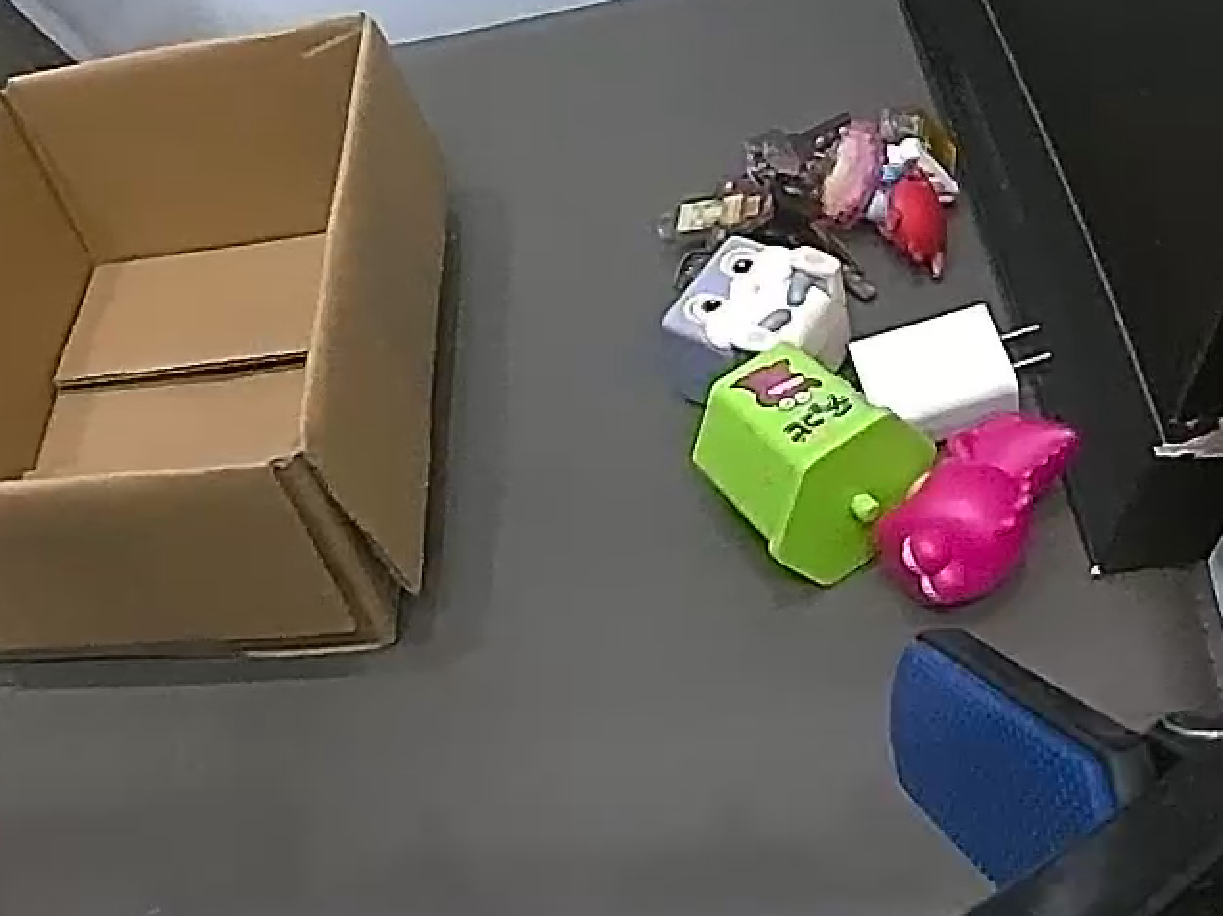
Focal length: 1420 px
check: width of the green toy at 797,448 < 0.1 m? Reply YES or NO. YES
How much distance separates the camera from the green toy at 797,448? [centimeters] 36.8 cm.
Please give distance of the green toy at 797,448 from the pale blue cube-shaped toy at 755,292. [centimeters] They're about 7.9 cm apart.
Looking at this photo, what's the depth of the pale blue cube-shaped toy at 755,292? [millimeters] I'd say 435 mm.
